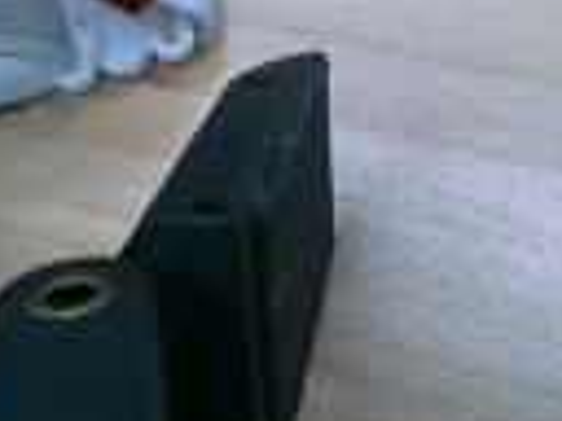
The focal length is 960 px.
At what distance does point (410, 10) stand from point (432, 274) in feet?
0.118

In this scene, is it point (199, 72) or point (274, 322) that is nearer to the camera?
point (274, 322)

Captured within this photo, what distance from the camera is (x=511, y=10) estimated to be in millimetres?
120

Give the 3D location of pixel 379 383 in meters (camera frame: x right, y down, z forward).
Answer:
(0.011, 0.018, 0.105)

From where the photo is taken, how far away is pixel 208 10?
0.391 feet

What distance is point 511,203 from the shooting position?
0.110 m

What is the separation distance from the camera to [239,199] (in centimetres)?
7.1

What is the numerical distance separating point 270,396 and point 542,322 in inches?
1.62

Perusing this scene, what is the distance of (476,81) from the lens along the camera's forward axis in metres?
0.117

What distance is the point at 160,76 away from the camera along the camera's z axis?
0.124 metres

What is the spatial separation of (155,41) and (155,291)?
2.18 inches

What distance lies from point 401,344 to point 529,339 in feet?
0.046

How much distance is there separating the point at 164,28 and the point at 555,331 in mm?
58

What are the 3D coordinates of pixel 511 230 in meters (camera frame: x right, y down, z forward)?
(0.027, 0.002, 0.108)

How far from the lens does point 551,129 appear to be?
0.112m

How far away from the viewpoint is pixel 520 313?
10.5 cm

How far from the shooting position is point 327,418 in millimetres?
104

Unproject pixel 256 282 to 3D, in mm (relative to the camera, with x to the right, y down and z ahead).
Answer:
(-1, 5, 72)
